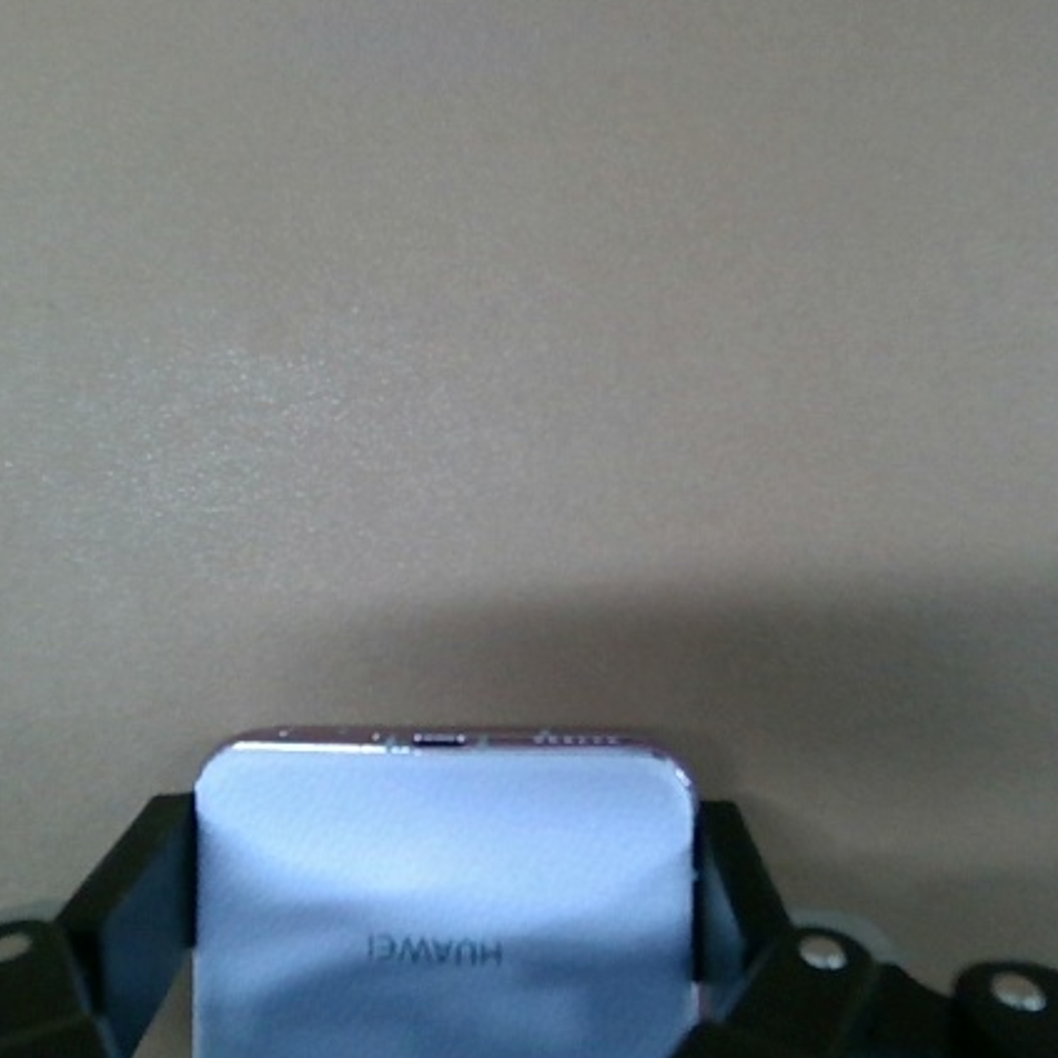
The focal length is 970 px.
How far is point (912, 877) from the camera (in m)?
0.15
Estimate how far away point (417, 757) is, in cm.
14.1
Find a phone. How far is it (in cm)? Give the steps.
Pixel: (430, 904)
Endpoints: (198, 904), (692, 904)
Apparent size = 692 − 198 = 494 px
Physical size ≈ 7.1 cm
Depth = focal length × physical size ÷ apparent size = 970 × 7.1 ÷ 494 = 13.9 cm
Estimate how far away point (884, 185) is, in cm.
16.0
